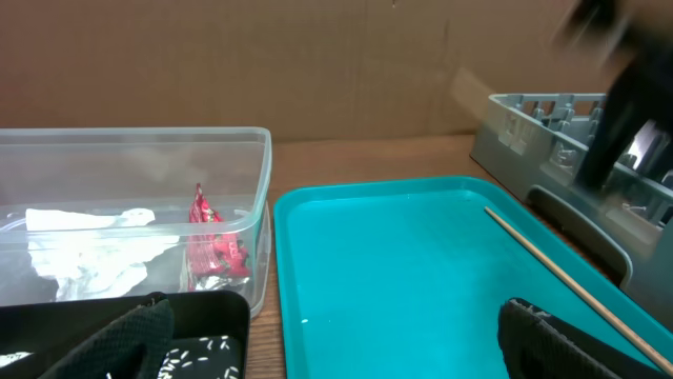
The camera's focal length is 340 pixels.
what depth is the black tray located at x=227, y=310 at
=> Approx. 253 millimeters
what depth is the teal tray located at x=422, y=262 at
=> Approx. 351 millimeters
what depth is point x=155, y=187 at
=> Approx. 391 millimeters
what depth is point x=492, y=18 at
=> Approx. 560 millimeters
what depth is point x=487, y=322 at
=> Approx. 290 millimeters
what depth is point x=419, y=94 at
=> Approx. 603 millimeters
